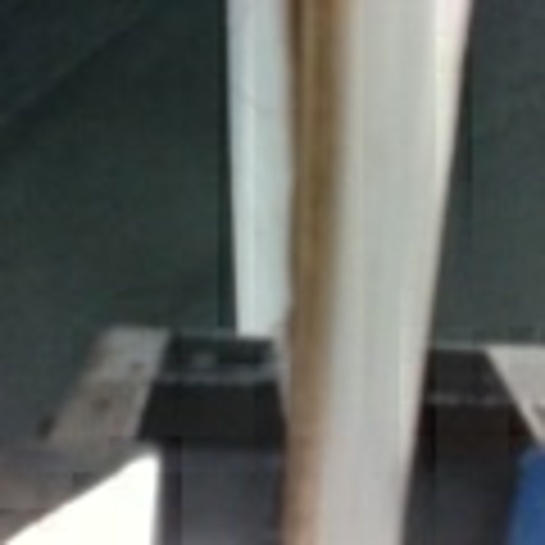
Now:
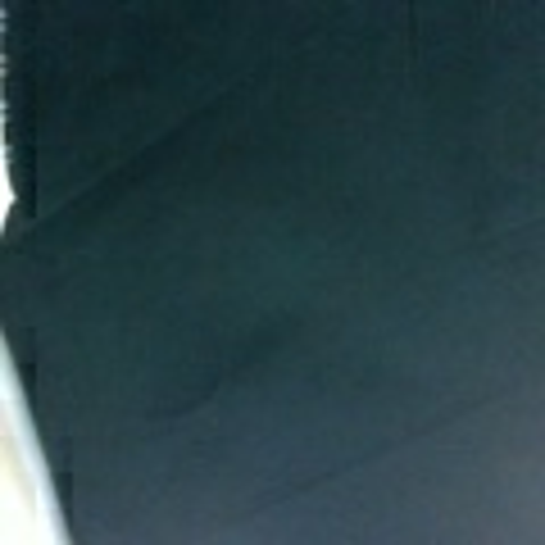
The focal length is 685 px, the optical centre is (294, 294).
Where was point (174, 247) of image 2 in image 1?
[96, 186]
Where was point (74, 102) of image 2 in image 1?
out of view
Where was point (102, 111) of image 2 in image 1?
out of view
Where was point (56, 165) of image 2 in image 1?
out of view
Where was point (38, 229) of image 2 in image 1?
out of view
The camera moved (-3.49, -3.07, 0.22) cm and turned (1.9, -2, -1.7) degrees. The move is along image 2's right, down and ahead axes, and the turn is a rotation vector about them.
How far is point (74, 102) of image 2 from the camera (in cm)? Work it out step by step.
Same point in image 1: out of view, so can't triangulate
Estimated depth ≈ 44.4 cm
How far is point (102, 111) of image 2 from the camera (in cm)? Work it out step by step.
Same point in image 1: out of view, so can't triangulate
Estimated depth ≈ 44.6 cm
